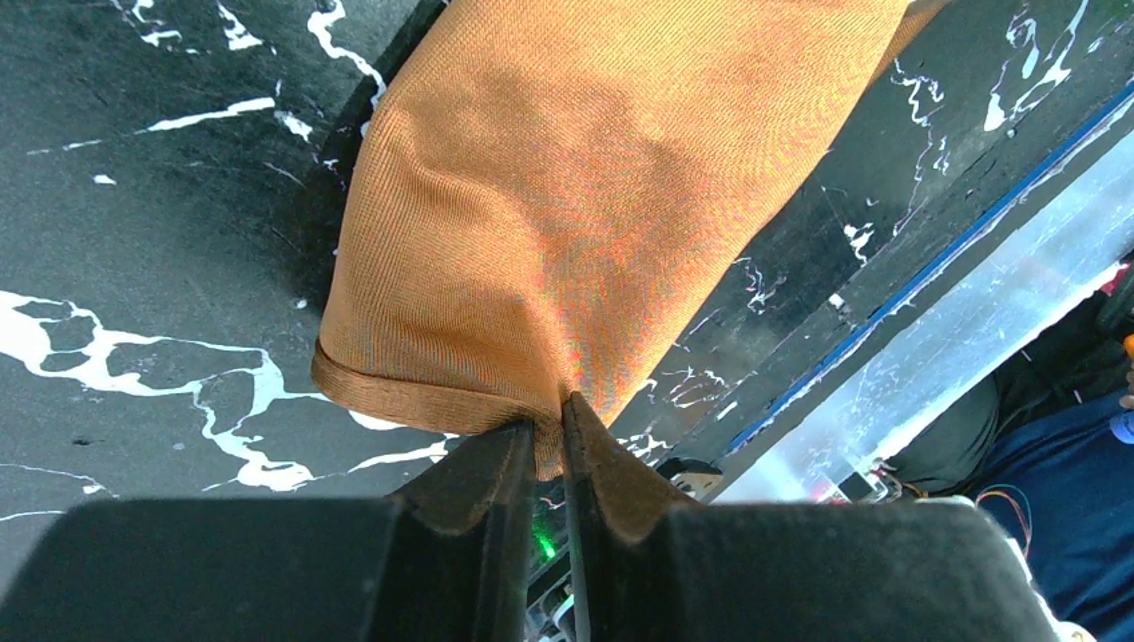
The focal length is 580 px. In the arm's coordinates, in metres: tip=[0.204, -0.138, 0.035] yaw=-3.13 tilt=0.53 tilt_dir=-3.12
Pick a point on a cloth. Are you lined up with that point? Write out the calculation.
Cloth: at (601, 134)
Going straight down, the gripper lands at: (510, 341)
Offset right in the image: about 0.017 m
Offset up in the image: about 0.065 m
Image right, in the arm's axes = (cos(yaw), sin(yaw)) = (cos(-3.13), sin(-3.13)) = (-1.000, -0.012)
Image up, in the arm's axes = (-sin(yaw), cos(yaw)) = (0.012, -1.000)
Move = offset right * image right + offset up * image up = 0.017 * (-1.000, -0.012) + 0.065 * (0.012, -1.000) = (-0.016, -0.065) m
New position = tip + move = (0.204, -0.138) + (-0.016, -0.065) = (0.188, -0.203) m
Distance to move = sqrt((-0.016)^2 + (-0.065)^2) = 0.067 m
Lined up (within 0.02 m)? 0.067 >= 0.02, so no
